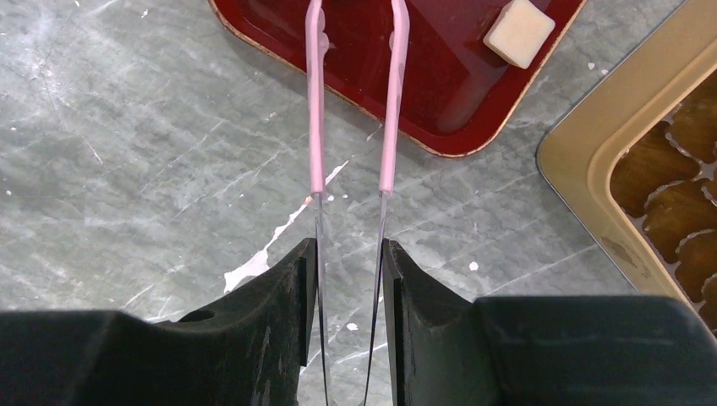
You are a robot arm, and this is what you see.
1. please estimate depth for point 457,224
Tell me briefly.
Close to 24.3 cm.
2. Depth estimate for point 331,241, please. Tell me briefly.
Its depth is about 23.4 cm.
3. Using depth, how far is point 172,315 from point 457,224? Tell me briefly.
Estimated: 19.4 cm.
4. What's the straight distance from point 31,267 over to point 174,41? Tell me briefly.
Roughly 15.7 cm in a straight line.
